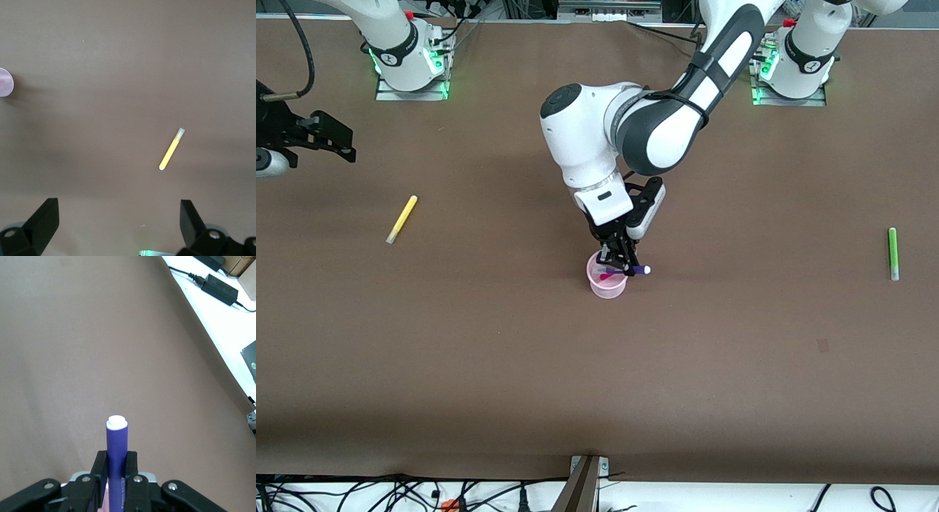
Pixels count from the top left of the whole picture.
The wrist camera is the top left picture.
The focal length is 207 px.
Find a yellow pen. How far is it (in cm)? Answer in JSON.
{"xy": [171, 150], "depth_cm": 57.4}
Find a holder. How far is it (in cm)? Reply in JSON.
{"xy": [5, 88], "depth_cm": 55.0}
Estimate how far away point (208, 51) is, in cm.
51.7
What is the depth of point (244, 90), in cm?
52.7
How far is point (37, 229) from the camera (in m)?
0.117
